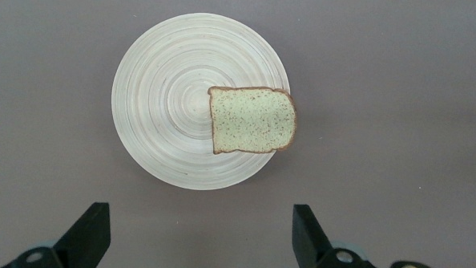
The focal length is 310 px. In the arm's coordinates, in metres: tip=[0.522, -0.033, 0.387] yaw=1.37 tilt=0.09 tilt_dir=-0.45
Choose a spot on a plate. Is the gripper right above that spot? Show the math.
Plate: at (190, 53)
Where the gripper would land: (221, 91)
Gap right in the image ≈ -0.052 m
Gap up in the image ≈ 0.064 m
Image right, in the arm's axes = (cos(yaw), sin(yaw)) = (cos(1.37), sin(1.37)) = (0.199, 0.980)
Image up, in the arm's axes = (-sin(yaw), cos(yaw)) = (-0.980, 0.199)
Move = gap right * image right + gap up * image up = -0.052 * (0.199, 0.980) + 0.064 * (-0.980, 0.199) = (-0.073, -0.038) m
Target = tip + move = (0.522, -0.033) + (-0.073, -0.038) = (0.449, -0.071) m
Length of the move = sqrt((-0.073)^2 + (-0.038)^2) = 0.082 m
Lined up (within 0.02 m)? 0.082 >= 0.02, so no
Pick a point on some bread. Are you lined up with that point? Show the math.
Bread: at (254, 119)
Where the gripper would land: (221, 91)
Gap right in the image ≈ 0.055 m
Gap up in the image ≈ -0.043 m
Image right, in the arm's axes = (cos(yaw), sin(yaw)) = (cos(1.37), sin(1.37)) = (0.199, 0.980)
Image up, in the arm's axes = (-sin(yaw), cos(yaw)) = (-0.980, 0.199)
Move = gap right * image right + gap up * image up = 0.055 * (0.199, 0.980) + (-0.043) * (-0.980, 0.199) = (0.053, 0.045) m
Target = tip + move = (0.522, -0.033) + (0.053, 0.045) = (0.575, 0.012) m
Length of the move = sqrt(0.053^2 + 0.045^2) = 0.070 m
Lined up (within 0.02 m)? 0.070 >= 0.02, so no
